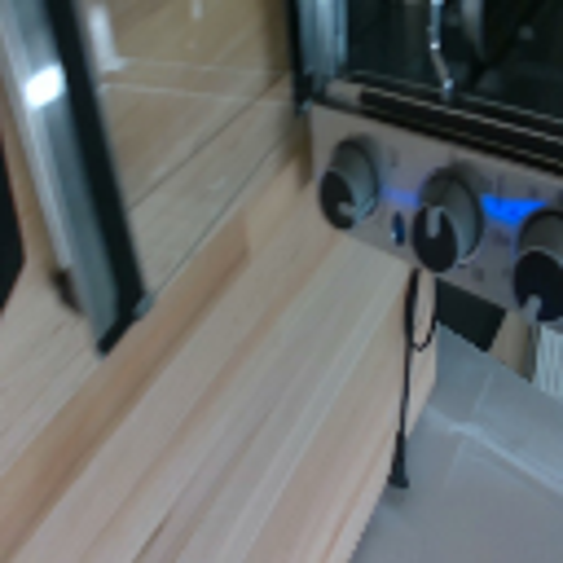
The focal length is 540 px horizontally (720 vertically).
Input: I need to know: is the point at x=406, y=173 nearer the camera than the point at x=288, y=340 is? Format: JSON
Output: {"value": true}
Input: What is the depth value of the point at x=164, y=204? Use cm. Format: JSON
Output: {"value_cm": 29.8}
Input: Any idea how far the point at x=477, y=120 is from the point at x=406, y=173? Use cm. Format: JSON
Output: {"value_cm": 4.4}
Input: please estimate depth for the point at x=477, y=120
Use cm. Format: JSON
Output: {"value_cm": 29.8}
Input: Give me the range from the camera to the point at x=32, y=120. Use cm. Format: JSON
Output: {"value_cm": 20.4}
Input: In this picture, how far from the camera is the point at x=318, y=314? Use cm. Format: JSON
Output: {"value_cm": 45.0}
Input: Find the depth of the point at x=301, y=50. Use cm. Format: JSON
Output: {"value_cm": 33.7}
